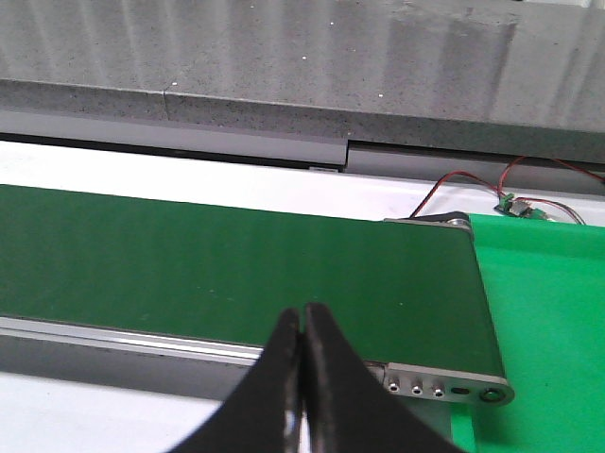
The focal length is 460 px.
- real distance the point at (407, 91) to the point at (28, 398): 463 millimetres
- deeper of the point at (301, 264) and the point at (306, 142): the point at (306, 142)
- estimated depth of the point at (28, 398): 331 millimetres
- lens-to-point at (71, 117) distance: 556 millimetres
- the point at (365, 106) to the point at (180, 432) dist: 360 millimetres
- Distance (the point at (71, 117), the point at (301, 264)): 376 millimetres
